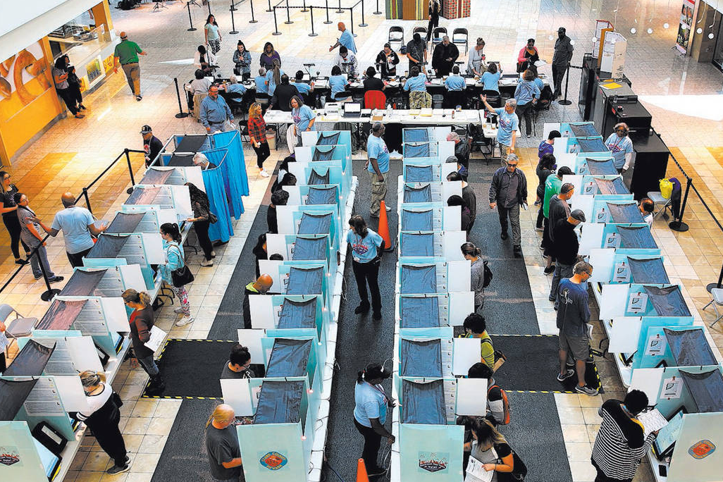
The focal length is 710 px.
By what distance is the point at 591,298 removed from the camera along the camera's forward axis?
9502mm

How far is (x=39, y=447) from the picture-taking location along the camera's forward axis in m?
6.38

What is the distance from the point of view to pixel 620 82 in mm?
13595

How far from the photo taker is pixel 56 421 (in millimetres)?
6699

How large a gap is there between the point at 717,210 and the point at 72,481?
10277 millimetres

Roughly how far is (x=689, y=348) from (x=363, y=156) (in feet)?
27.5

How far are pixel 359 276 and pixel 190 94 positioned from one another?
848cm

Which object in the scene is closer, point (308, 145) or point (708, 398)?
point (708, 398)

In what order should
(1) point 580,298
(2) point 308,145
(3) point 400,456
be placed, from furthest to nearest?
1. (2) point 308,145
2. (1) point 580,298
3. (3) point 400,456

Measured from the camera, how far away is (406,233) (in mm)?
8537

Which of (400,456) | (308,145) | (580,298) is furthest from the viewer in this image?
(308,145)

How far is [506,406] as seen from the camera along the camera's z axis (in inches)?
263

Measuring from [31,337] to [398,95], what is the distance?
9715 mm

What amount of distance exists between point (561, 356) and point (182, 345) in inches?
183

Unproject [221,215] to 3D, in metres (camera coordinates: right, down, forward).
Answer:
(-2.14, -0.39, 10.91)

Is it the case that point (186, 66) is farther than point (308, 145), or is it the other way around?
point (186, 66)

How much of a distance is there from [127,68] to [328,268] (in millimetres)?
10866

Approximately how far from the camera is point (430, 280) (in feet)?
25.1

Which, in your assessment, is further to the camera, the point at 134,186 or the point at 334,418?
the point at 134,186

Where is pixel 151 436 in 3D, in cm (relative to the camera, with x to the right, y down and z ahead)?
(-228, 212, 766)

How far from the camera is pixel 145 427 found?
25.5 ft

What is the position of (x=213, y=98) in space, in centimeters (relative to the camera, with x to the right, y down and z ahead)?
(-278, -267, 1338)

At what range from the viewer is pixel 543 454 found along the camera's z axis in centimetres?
723
